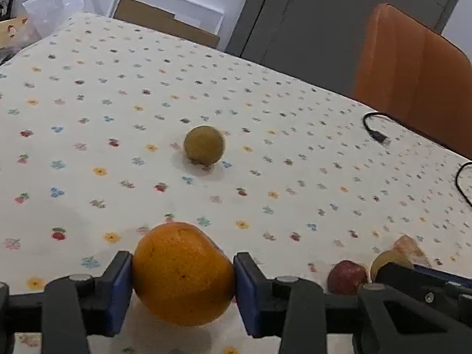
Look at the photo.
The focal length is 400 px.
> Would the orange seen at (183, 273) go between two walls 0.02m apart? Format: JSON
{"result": false}
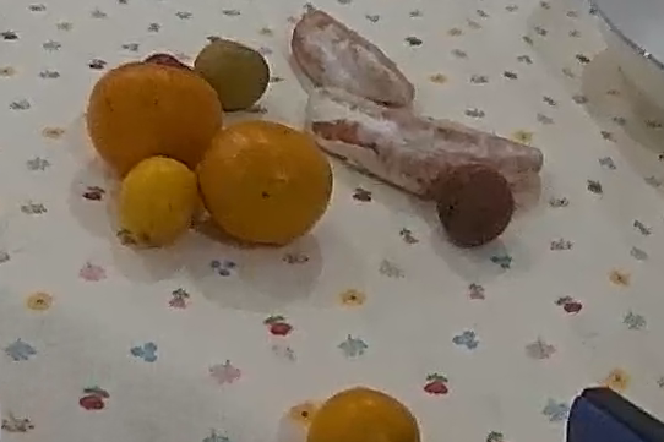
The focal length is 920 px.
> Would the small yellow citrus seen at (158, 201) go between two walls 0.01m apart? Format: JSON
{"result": false}
